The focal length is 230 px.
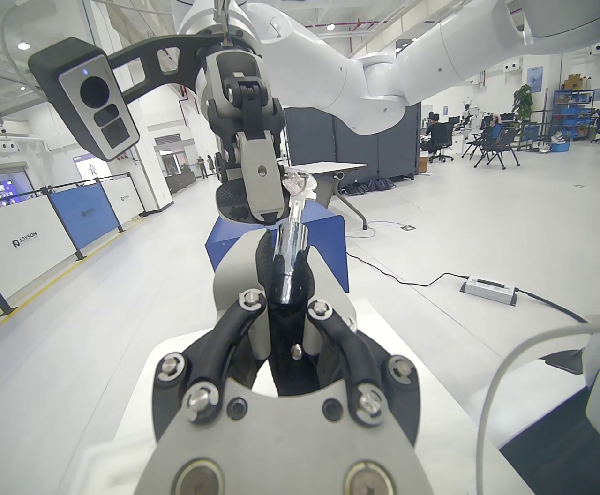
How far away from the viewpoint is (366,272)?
1882mm

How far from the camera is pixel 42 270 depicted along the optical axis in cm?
281.7

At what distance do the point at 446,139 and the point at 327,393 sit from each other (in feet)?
24.86

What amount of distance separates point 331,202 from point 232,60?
3.84m

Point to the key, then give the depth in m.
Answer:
(298, 191), 0.147 m

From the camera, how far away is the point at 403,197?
3.59 m

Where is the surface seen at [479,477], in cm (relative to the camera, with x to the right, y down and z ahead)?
(24.9, 29.3, 25.1)

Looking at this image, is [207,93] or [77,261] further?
[77,261]

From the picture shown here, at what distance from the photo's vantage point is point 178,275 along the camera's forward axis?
2367 mm

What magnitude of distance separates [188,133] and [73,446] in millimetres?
7568

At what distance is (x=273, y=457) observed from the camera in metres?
0.05

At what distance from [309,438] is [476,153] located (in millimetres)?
7973

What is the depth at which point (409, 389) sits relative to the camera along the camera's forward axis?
0.07 m

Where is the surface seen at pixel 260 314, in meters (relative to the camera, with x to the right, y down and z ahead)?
(-0.010, 0.025, 0.087)

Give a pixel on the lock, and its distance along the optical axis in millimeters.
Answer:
(286, 271), 116 millimeters

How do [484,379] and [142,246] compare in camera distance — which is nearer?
[484,379]

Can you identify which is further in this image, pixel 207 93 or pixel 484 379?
pixel 484 379

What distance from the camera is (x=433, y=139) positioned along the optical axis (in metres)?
5.71

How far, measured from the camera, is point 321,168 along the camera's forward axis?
2528mm
